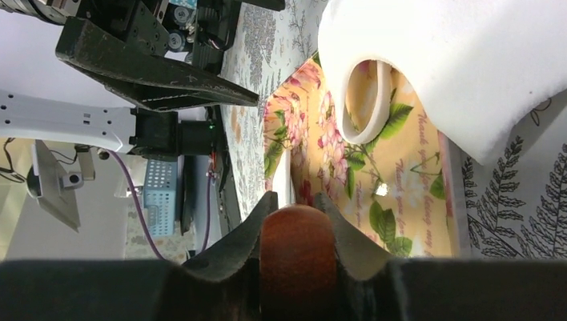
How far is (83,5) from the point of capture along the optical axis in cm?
19.2

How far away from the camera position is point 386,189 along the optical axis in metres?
0.17

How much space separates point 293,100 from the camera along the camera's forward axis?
288 millimetres

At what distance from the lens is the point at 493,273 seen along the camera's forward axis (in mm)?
37

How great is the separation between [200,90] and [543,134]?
0.601 feet

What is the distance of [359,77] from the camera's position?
170mm

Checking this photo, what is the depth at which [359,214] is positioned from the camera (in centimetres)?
19.4

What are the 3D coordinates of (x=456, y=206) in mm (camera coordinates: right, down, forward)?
(64, 17, 126)

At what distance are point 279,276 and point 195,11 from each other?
54.0 cm

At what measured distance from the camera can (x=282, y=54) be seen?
329mm

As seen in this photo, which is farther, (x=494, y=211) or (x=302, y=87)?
(x=302, y=87)

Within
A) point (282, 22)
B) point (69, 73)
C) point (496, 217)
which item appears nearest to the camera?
point (496, 217)

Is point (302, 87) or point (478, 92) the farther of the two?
point (302, 87)

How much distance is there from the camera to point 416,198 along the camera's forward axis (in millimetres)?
152

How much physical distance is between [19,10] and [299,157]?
20.9 centimetres

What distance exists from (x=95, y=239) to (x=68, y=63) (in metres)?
2.63

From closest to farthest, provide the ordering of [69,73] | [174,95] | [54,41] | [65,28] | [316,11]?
[65,28] < [174,95] < [316,11] < [54,41] < [69,73]

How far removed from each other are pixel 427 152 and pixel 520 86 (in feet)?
0.18

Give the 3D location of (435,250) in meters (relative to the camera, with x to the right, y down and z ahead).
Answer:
(0.063, 0.037, 0.141)

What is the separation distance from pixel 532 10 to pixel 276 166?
0.784ft

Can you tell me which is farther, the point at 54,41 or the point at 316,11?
the point at 54,41

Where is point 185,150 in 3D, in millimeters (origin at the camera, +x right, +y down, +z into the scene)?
(-169, -17, 605)

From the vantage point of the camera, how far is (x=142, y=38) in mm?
232
